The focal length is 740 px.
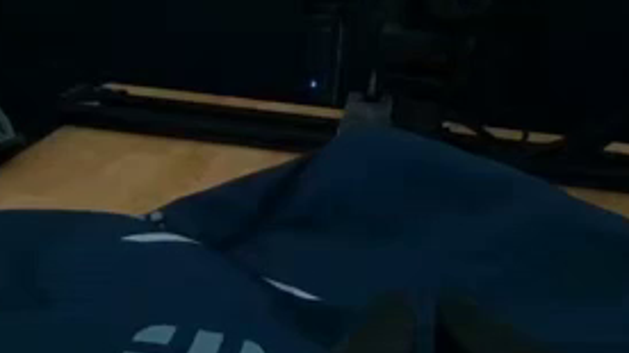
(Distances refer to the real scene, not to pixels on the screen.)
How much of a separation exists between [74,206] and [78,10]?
0.778 m

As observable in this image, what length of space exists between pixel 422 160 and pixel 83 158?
43.8 centimetres

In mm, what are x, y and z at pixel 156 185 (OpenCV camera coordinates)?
(-139, 8, 653)

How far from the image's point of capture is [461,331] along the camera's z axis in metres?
0.086

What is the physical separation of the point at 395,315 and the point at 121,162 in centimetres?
63.7

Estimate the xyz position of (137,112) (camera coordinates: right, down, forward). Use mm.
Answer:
(-190, -68, 805)

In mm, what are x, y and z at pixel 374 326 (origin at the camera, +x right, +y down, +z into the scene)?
(7, 18, 86)

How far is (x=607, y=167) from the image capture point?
30.33 inches

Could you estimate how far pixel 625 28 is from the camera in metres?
1.142

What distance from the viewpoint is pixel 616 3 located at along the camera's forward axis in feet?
3.729

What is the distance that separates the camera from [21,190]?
2.052ft

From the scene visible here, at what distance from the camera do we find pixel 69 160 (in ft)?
2.280

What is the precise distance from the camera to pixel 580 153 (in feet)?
2.606

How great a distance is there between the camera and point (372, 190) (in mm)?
358

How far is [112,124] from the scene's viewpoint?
784 mm
